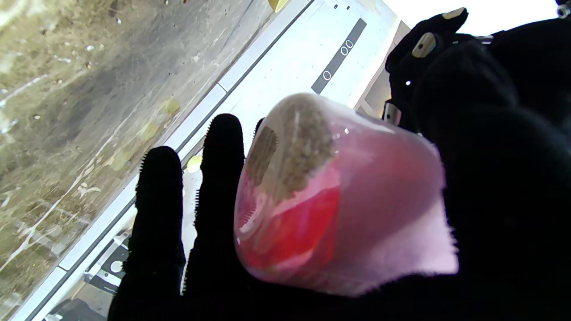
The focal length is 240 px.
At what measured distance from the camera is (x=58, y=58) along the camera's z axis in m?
0.12

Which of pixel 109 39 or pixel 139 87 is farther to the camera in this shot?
pixel 139 87

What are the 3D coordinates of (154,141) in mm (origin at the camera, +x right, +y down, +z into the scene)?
(-201, -29, 397)

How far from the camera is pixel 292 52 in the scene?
71.2 cm

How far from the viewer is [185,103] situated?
416 millimetres

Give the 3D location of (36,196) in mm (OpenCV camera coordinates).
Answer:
(-194, 30, 194)

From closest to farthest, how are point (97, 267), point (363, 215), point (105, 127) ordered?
point (363, 215) → point (105, 127) → point (97, 267)

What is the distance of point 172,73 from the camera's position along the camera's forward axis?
0.908 feet

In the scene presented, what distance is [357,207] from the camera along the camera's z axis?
67 millimetres

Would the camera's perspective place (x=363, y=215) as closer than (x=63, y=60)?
Yes

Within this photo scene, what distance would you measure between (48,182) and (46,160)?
3.4cm

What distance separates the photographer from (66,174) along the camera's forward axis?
214 millimetres

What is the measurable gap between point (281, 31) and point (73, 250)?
2.307ft

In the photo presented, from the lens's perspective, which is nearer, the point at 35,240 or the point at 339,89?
the point at 35,240

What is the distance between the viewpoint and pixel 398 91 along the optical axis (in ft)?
0.64

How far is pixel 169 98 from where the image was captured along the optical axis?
32.2 centimetres

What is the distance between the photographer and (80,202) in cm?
28.6

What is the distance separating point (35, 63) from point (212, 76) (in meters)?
0.35

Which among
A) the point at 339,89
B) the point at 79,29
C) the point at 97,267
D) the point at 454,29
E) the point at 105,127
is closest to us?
the point at 79,29

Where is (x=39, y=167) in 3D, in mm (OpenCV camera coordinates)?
(-169, 6, 171)

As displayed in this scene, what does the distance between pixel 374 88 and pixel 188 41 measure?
0.75 m

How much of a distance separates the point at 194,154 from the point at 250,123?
159 mm

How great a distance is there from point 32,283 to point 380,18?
3.828 feet
